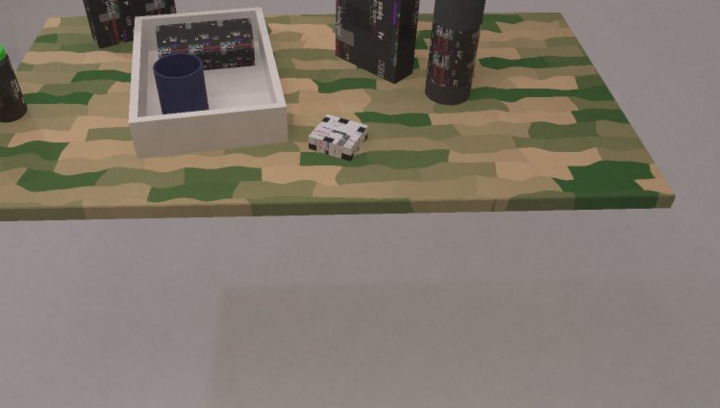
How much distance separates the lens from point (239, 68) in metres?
1.332

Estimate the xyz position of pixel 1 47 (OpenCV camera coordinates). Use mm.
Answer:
(-619, -270, 1116)

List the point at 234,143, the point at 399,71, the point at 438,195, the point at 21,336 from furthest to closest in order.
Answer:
the point at 21,336
the point at 399,71
the point at 234,143
the point at 438,195

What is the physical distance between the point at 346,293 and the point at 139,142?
1.004 m

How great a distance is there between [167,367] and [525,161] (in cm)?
113.5

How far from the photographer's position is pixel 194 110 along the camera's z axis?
1.154m

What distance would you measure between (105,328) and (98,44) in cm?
84.8

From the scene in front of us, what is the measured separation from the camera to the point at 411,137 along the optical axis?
1.182m

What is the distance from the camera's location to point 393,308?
193.0 centimetres

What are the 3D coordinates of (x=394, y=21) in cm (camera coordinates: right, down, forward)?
(6.5, -34.0, 122.6)

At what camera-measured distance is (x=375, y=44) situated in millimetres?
1290

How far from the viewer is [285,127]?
1.137 meters

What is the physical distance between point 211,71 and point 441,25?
476 mm

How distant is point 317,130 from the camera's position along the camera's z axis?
114.0 centimetres

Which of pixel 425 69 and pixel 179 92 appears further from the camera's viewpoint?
pixel 425 69

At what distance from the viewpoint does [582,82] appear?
1.335 meters

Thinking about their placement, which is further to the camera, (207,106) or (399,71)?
(399,71)
